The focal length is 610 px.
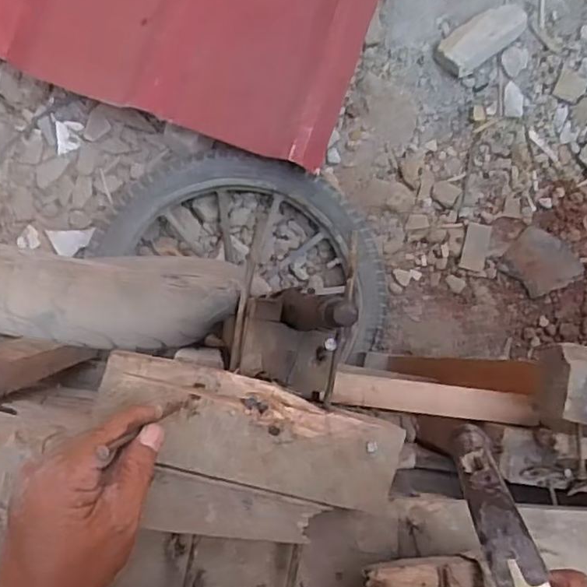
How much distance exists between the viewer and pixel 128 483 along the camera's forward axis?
364 millimetres

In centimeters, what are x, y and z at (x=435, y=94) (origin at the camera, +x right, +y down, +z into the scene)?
(29.2, -40.8, 126.0)

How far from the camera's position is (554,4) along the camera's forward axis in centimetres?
131.0

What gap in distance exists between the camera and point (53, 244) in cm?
116.4

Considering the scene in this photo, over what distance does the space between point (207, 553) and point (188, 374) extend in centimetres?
15.4

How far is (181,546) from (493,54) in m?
1.126

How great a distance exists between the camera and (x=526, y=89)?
4.232 ft

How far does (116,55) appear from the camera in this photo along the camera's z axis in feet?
3.455

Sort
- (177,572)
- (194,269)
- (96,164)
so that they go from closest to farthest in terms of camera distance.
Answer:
(177,572), (194,269), (96,164)

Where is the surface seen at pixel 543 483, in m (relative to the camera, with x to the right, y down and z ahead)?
(0.226, 0.171, 0.550)

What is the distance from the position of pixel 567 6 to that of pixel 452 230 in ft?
1.851

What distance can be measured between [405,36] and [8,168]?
0.816 metres

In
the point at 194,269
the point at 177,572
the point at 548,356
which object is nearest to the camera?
the point at 177,572

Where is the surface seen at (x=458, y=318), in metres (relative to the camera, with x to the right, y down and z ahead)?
(0.335, 0.050, 1.235)

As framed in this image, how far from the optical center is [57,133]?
117.2 centimetres

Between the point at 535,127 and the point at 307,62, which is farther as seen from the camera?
the point at 535,127

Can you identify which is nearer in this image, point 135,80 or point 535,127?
point 135,80

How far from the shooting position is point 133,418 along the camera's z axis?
1.261ft

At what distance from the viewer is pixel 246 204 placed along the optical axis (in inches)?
46.99

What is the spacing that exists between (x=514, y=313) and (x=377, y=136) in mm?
454

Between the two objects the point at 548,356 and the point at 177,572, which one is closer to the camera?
the point at 177,572

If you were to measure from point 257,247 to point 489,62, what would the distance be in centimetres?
62.3

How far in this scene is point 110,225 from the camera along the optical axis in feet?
3.479
